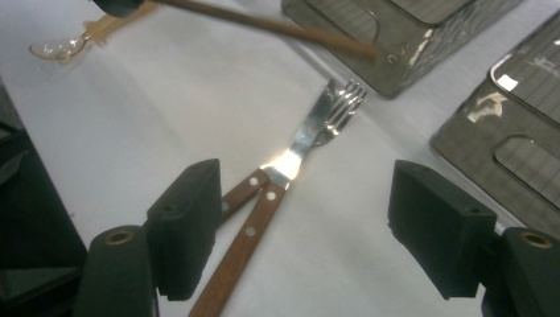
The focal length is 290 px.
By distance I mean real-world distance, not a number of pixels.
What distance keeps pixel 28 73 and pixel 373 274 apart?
0.325 metres

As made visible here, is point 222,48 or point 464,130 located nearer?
point 464,130

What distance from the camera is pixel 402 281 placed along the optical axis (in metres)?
0.184

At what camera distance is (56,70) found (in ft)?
0.829

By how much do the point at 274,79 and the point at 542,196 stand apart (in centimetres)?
20.7

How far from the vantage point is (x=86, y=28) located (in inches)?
10.68

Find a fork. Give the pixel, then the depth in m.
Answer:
(337, 105), 0.239 m

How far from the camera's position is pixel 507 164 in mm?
182

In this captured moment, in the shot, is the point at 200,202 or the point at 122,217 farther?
the point at 122,217

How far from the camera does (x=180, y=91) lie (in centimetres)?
24.6

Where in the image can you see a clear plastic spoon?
(60, 45)

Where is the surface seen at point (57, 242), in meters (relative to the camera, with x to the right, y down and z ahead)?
(-0.195, 0.074, 0.250)

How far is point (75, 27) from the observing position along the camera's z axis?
276 mm

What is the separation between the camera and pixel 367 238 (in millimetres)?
196

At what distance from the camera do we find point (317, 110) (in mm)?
232

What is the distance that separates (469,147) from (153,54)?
0.888 ft

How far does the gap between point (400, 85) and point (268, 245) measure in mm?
162

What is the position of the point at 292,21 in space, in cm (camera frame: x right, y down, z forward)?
(1.3, -13.7, 28.6)

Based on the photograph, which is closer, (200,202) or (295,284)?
(200,202)
